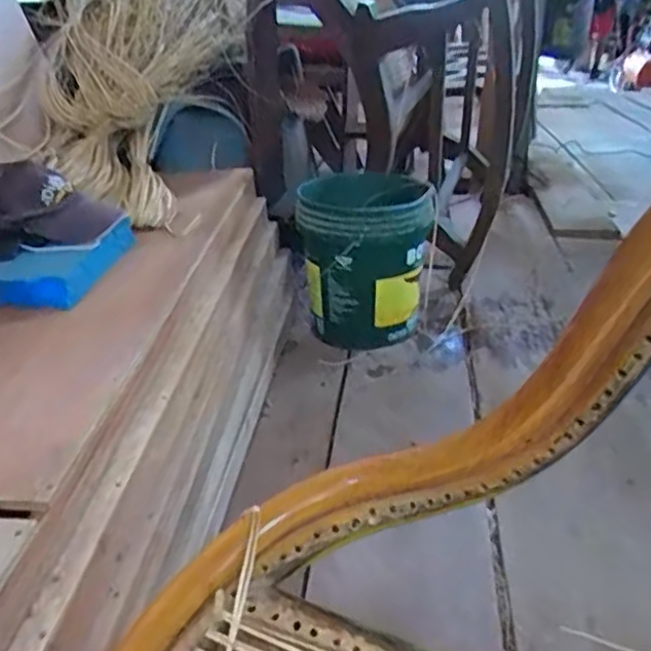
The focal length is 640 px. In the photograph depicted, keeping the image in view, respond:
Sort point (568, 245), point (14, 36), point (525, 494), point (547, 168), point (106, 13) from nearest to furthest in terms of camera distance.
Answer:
1. point (525, 494)
2. point (14, 36)
3. point (106, 13)
4. point (568, 245)
5. point (547, 168)

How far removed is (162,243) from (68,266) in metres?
0.206

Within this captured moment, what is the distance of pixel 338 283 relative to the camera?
138.4cm

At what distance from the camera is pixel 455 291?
67.91 inches

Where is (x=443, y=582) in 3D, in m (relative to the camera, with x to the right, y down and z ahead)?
(0.161, 0.352, 0.878)

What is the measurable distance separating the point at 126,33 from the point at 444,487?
1526mm

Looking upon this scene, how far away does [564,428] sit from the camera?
0.383m

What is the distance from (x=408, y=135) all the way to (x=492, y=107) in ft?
0.890

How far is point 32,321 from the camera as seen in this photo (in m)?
0.922

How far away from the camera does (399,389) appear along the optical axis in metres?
1.279

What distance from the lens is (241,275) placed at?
1305 millimetres

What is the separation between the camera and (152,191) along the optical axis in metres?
1.247

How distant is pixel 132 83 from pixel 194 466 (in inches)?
34.23

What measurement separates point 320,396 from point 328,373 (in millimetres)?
85

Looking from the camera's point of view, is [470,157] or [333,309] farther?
[470,157]

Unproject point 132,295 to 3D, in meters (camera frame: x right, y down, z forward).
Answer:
(-0.304, -0.048, 1.015)

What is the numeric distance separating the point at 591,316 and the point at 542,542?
695 millimetres

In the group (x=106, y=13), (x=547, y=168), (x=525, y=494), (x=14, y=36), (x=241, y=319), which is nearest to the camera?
(x=525, y=494)

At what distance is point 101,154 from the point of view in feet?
4.218

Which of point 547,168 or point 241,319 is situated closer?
point 241,319

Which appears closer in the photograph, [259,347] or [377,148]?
[259,347]

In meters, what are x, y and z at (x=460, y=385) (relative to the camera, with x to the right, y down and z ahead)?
(0.268, 0.119, 1.275)

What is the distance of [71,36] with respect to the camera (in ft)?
4.611
